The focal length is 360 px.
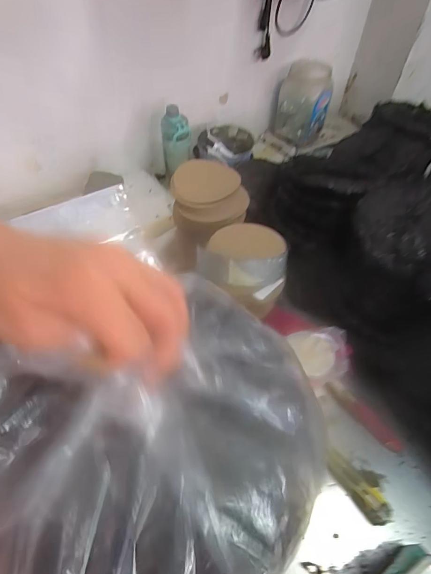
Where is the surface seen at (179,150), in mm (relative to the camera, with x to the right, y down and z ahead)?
(-94, -340, 962)

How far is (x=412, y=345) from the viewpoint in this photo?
63.1 centimetres

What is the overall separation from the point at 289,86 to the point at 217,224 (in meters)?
0.570

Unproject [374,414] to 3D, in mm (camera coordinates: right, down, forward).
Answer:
(292, 241, 655)

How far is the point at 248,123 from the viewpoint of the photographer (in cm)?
112.6

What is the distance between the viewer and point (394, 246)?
625 millimetres

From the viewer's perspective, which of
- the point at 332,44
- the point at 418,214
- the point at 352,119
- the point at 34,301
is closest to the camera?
the point at 34,301

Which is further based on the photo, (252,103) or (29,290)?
(252,103)

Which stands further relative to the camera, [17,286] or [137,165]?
[137,165]

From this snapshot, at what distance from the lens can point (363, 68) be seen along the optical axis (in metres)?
1.214

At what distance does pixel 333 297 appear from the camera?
0.746 m

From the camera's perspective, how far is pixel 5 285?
0.523 feet

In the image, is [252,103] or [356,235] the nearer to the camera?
[356,235]

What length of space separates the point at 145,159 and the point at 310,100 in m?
0.491

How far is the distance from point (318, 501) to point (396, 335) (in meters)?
0.320

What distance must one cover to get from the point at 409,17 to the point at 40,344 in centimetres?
135.2

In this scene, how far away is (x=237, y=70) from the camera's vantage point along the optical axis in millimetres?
1004

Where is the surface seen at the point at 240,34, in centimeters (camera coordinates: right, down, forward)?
(5.8, -60.2, 94.3)

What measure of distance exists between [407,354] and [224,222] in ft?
1.380

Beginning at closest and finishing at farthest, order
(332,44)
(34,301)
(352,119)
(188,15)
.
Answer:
(34,301), (188,15), (332,44), (352,119)

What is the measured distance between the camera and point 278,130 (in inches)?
45.78

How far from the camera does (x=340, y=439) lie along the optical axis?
2.064ft

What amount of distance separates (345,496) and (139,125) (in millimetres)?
984
